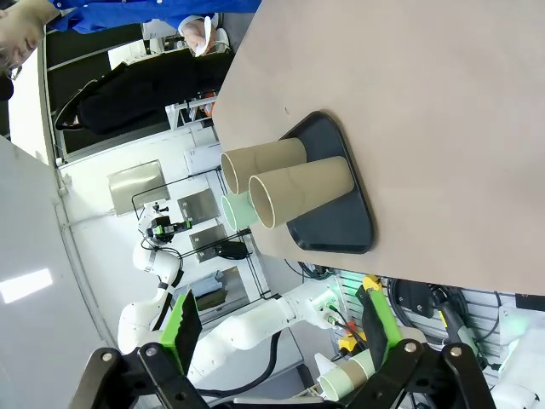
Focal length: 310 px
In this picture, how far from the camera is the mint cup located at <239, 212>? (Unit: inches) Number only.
26.1
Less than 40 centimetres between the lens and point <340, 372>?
No
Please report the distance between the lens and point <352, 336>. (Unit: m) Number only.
0.919
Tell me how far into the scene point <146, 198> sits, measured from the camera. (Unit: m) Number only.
4.026
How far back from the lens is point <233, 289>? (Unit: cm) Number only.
435.2
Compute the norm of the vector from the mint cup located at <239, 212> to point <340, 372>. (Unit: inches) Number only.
17.6
